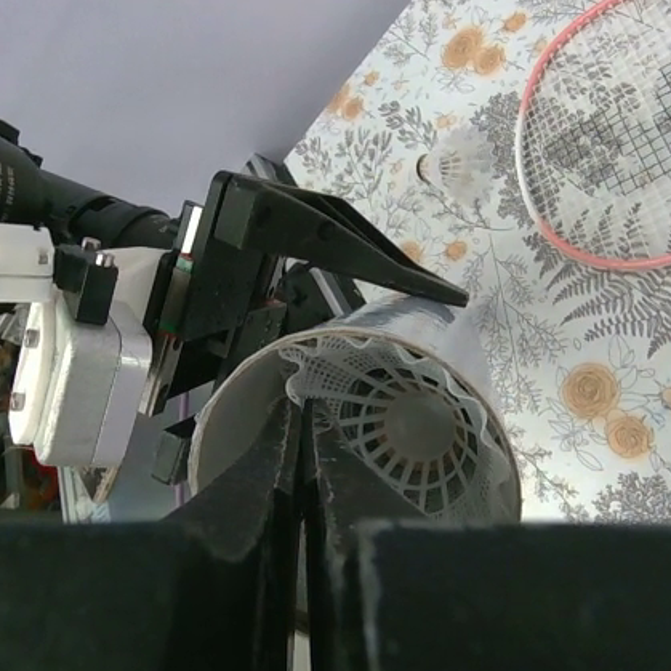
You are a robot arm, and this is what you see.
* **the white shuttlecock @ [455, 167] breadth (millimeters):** 59
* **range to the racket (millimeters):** 448
